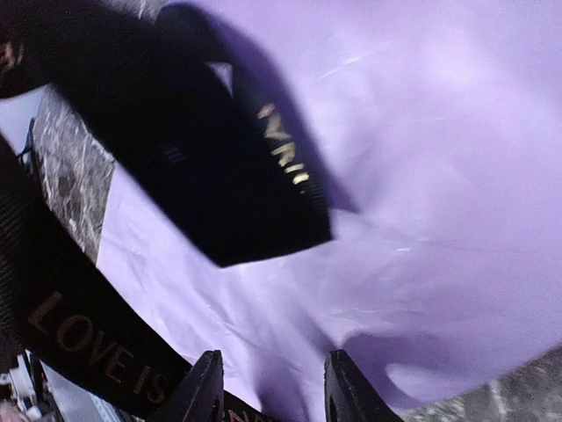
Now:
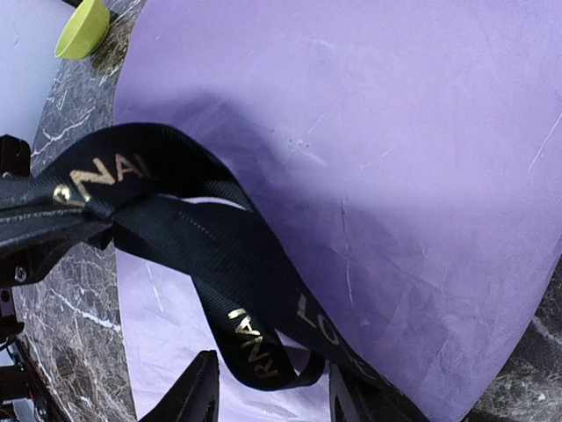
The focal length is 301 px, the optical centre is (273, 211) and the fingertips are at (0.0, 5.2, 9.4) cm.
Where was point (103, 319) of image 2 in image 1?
[107, 151]
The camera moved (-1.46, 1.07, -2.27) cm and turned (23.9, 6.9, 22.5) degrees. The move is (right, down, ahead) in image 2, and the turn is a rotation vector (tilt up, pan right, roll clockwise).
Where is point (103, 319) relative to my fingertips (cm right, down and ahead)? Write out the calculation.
In image 1: (107, 151)
Lens distortion: too large to triangulate
Depth by eye ≈ 24.5 cm
Right of the camera ≈ -16.3 cm
Down from the camera ≈ 10.3 cm
Offset = (right, down, depth) - fingertips = (-16.3, 10.3, 24.5) - (0.0, 5.2, 9.4) = (-16.3, 5.1, 15.1) cm
If I closed now, would that point be between the fingertips? no
